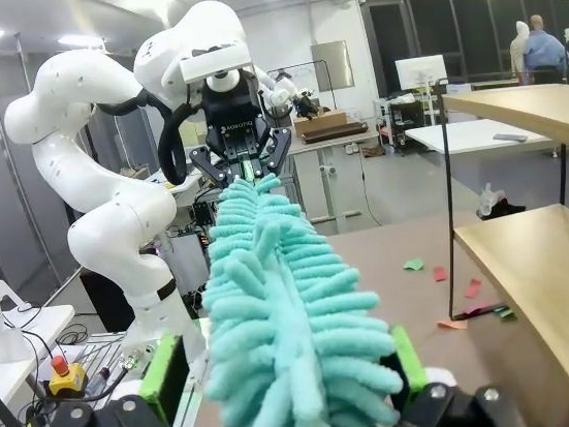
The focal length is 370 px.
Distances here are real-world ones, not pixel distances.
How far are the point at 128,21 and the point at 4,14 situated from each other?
5.970 feet

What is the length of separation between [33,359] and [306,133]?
195.1 centimetres

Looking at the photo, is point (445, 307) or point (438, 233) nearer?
point (445, 307)

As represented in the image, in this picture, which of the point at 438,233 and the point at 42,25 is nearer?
the point at 438,233

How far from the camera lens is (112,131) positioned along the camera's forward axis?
4.409 metres

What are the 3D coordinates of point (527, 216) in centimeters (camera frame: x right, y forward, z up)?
(34.5, 45.0, -0.1)

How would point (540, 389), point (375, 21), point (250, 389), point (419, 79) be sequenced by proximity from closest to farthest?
point (250, 389), point (540, 389), point (419, 79), point (375, 21)

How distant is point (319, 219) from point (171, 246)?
1.460 m

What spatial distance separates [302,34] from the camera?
582.6 cm

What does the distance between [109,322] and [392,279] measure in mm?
2071

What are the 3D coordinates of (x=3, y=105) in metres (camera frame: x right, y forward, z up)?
(-2.565, 2.622, 1.030)

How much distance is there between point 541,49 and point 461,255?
15.312 feet

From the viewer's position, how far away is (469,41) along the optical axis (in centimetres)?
642.1

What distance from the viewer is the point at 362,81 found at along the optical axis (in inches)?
249.50

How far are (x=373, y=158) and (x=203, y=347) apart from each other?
483.3 cm

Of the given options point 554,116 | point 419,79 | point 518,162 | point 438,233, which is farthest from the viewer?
point 419,79

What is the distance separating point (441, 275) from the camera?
651mm

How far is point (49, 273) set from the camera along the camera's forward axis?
3086mm

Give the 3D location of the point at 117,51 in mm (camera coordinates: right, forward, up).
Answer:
(-2381, 4637, 2371)

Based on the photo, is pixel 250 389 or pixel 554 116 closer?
pixel 250 389

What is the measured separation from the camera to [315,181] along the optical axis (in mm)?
3506

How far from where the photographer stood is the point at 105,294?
6.833ft

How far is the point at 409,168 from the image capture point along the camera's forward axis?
4.429 m
